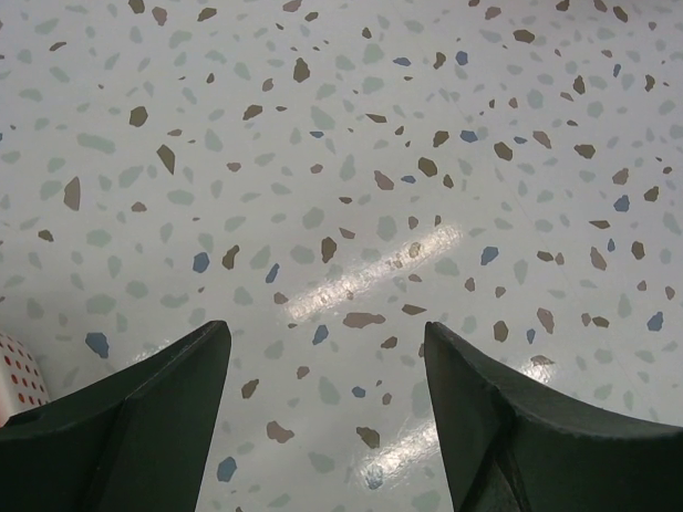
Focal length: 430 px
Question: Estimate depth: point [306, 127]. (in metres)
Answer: Roughly 0.359 metres.

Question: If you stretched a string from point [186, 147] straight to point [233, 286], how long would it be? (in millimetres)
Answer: Roughly 121 millimetres.

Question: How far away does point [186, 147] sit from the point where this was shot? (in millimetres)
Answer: Roughly 346 millimetres.

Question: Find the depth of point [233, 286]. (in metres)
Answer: Roughly 0.319 metres.

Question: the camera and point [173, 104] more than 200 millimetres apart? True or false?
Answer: True.

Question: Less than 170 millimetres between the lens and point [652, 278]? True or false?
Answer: False.

